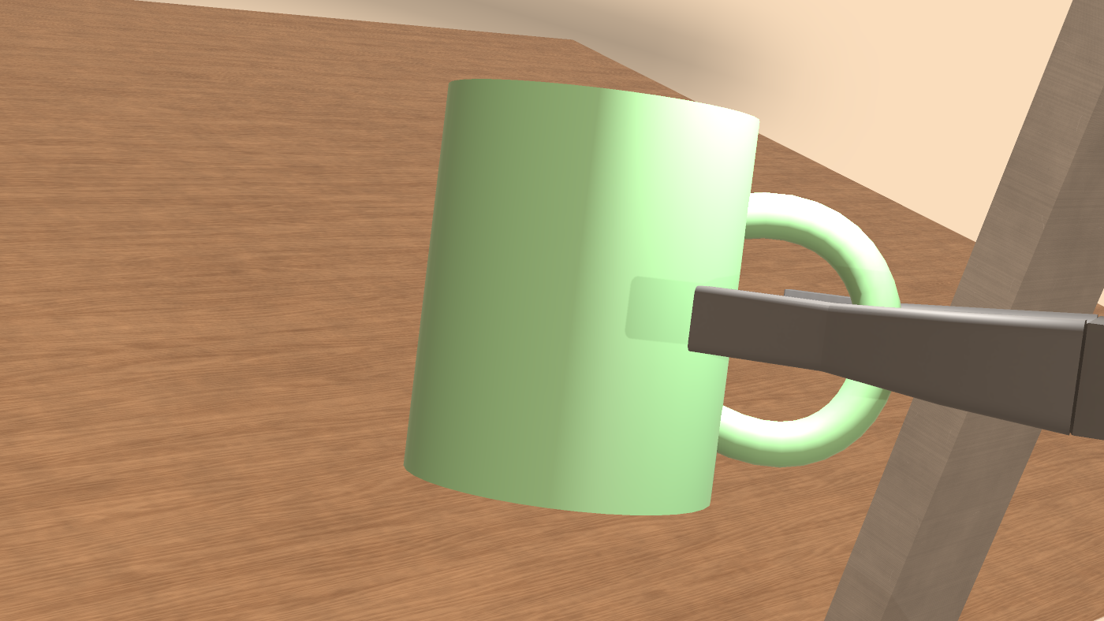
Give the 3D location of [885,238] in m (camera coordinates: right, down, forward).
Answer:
(0.995, -0.216, 4.502)

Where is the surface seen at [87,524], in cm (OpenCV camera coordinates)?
(-62.4, 28.7, 202.2)

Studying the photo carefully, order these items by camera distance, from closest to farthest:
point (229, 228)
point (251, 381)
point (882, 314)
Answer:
point (882, 314), point (251, 381), point (229, 228)

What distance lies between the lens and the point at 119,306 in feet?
8.732

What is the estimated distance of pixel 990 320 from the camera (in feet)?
0.786

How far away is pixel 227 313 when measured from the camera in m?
2.757

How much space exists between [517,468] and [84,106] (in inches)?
138.97

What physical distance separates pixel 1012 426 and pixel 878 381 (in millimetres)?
1086

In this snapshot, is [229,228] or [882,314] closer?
[882,314]

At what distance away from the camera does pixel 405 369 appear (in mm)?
2741

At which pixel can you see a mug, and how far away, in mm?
[604,301], 296 mm

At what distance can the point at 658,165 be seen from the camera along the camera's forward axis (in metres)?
0.297

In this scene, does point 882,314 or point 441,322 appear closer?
point 882,314

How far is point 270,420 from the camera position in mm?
2428

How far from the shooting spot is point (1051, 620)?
2.527 meters

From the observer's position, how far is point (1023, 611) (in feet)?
8.302

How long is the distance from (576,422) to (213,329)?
245.8 cm

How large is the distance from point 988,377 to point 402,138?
3.910 m
